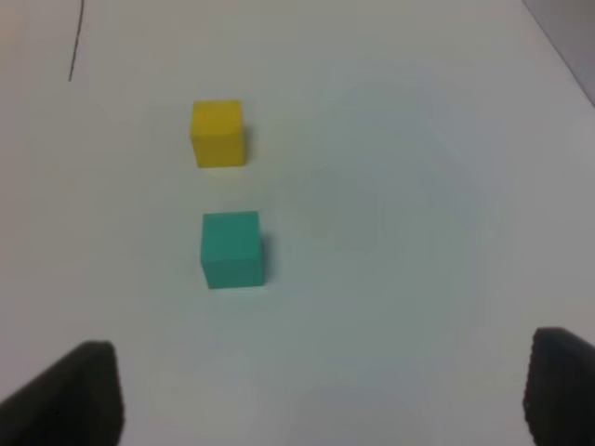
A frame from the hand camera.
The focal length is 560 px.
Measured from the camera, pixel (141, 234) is 0.434 metres away.
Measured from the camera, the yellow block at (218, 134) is 0.448 metres away.
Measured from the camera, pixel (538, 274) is 0.411 metres away.
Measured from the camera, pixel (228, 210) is 0.450 metres away.
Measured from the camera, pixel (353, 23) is 0.614 metres away.
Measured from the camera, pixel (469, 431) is 0.341 metres away.
